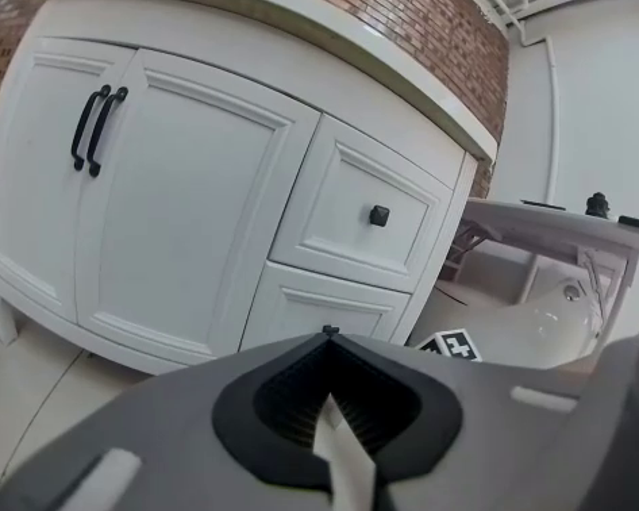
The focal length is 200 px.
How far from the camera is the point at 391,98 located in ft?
0.841

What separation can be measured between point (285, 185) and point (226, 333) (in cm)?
24.3

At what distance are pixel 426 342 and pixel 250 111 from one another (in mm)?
432

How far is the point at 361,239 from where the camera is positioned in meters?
0.323

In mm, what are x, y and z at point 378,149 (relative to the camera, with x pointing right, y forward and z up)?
(91, 278, 161)

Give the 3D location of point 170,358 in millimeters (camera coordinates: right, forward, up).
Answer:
(-245, 281, -176)

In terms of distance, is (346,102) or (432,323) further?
(432,323)

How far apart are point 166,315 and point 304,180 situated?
0.286m

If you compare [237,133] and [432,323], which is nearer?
[237,133]

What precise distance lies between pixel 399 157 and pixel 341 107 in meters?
0.121

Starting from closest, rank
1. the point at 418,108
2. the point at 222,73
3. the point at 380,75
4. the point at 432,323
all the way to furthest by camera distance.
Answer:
the point at 222,73 → the point at 380,75 → the point at 418,108 → the point at 432,323

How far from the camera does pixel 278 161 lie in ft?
0.811

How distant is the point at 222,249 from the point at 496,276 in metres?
1.190

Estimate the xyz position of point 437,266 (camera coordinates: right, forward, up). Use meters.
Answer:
(0.242, 0.387, -0.027)

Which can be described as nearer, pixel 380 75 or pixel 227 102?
pixel 227 102

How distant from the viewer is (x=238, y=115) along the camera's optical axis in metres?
0.215

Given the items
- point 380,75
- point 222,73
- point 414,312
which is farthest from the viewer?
point 414,312

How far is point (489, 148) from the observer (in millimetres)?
303

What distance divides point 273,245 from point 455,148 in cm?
38.2

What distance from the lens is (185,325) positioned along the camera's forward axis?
27.7cm

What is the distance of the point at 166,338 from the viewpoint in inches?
10.73

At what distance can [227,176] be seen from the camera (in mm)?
236

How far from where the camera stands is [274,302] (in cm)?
30.7
